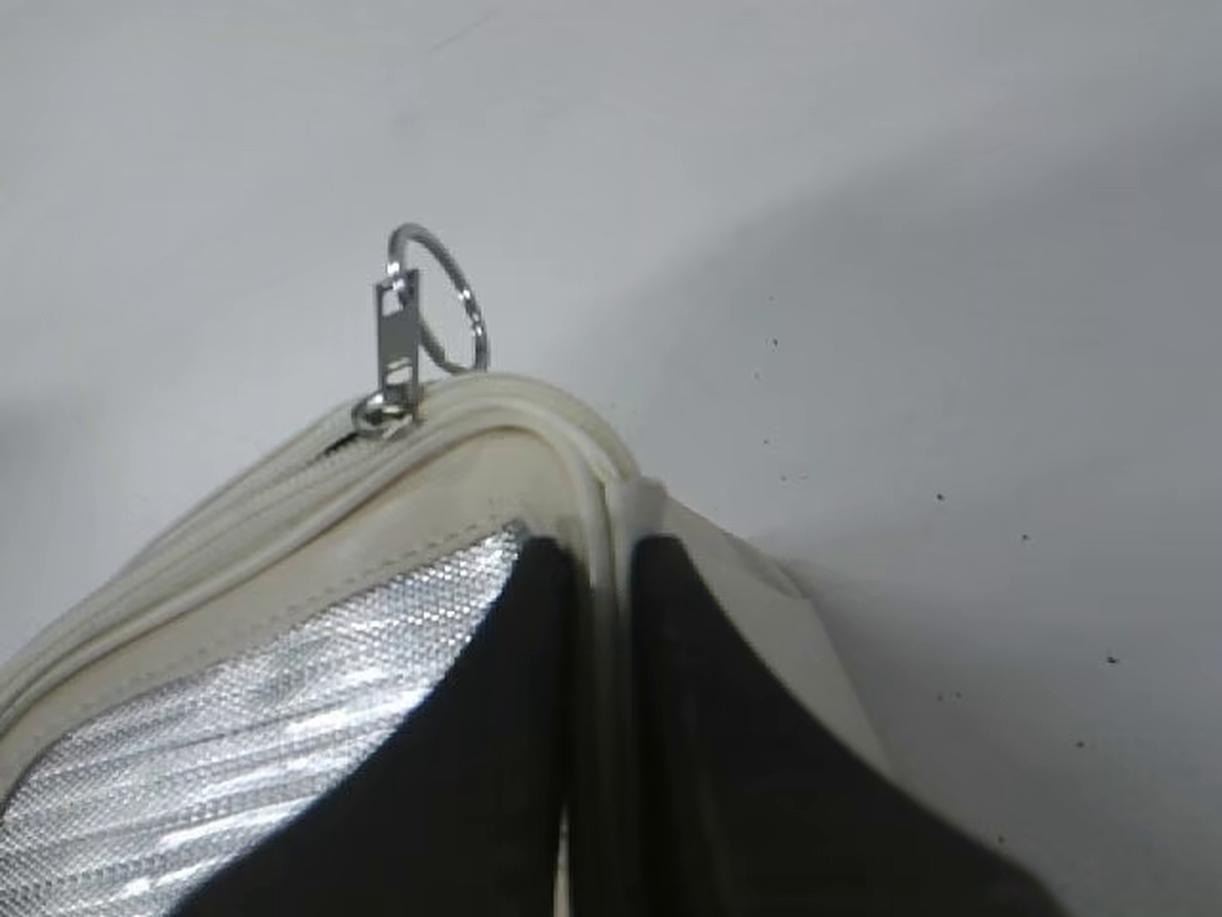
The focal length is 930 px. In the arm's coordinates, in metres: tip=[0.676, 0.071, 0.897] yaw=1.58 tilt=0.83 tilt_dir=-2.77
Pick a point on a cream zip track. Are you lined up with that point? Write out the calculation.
Cream zip track: pixel (325, 472)
Going straight down, the gripper lands at: (785, 684)
Error right in the picture ≈ -0.038 m
Error up in the picture ≈ 0.021 m
Picture right, in the arm's axes = (cos(yaw), sin(yaw)) = (cos(1.58), sin(1.58)) = (-0.009, 1.000)
Picture up, in the arm's axes = (-sin(yaw), cos(yaw)) = (-1.000, -0.009)
Move = error right × picture right + error up × picture up = -0.038 × (-0.009, 1.000) + 0.021 × (-1.000, -0.009) = (-0.021, -0.038) m
Goal = tip + move = (0.676, 0.071) + (-0.021, -0.038) = (0.655, 0.033) m
Length of the move = √((-0.021)² + (-0.038)²) = 0.043 m
Lined up (within 0.02 m)? 0.043 ≥ 0.02, so no
